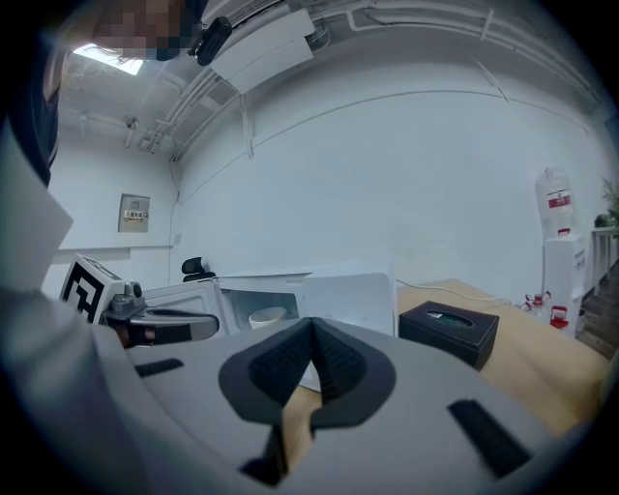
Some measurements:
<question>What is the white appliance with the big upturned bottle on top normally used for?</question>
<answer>It is normally used for dispensing drinking water.</answer>
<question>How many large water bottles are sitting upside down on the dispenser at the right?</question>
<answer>There is one large water bottle on the dispenser.</answer>
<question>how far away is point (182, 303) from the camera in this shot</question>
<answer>Approximately 28.7 cm.</answer>
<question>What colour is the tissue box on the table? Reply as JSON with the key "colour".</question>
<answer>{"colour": "black"}</answer>
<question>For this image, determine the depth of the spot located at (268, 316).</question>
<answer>Approximately 37.0 cm.</answer>
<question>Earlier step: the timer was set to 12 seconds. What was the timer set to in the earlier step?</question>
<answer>The timer was set to 12 seconds.</answer>
